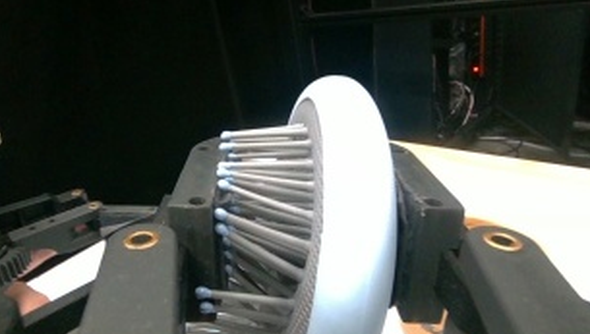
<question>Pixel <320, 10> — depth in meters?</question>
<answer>1.5 meters, roughly.</answer>
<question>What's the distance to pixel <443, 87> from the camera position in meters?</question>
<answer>Somewhere near 1.8 meters.</answer>
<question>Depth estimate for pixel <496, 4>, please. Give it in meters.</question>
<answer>Estimated at 1.0 meters.</answer>
